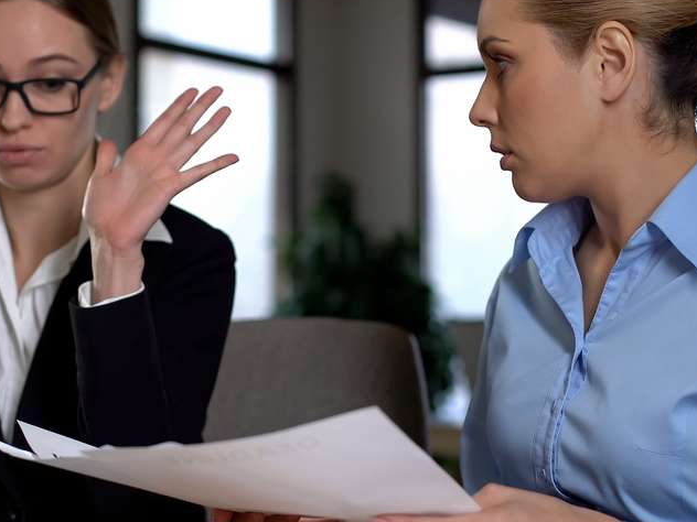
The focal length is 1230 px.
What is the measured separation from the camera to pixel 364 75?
8219mm

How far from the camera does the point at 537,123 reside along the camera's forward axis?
1.28 meters

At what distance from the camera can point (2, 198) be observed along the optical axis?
1714 millimetres

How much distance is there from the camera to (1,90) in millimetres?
1594

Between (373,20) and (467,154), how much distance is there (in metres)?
1.13

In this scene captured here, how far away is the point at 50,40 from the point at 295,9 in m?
6.43

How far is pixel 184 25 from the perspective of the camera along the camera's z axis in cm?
723

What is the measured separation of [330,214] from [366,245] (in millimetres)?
320

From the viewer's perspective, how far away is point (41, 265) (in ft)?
5.29

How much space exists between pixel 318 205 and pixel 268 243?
1.36ft

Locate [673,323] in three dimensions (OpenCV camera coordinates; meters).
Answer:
(0.31, 0.06, 1.19)

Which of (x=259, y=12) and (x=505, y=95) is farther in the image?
(x=259, y=12)

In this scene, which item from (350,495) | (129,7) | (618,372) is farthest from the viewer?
(129,7)

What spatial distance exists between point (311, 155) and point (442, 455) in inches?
197

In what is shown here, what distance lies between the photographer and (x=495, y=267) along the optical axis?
7.72 metres

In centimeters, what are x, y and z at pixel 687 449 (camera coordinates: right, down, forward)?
(31, 17, 114)

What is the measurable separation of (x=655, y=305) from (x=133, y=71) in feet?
18.7

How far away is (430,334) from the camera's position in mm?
7044

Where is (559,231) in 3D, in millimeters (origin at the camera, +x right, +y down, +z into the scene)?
(240, -33, 1423)

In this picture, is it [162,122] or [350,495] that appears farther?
[162,122]

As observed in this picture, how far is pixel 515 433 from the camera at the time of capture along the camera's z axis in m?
1.30

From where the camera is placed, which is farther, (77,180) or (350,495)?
(77,180)

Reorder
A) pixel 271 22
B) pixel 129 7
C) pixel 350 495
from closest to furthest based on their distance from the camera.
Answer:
pixel 350 495, pixel 129 7, pixel 271 22
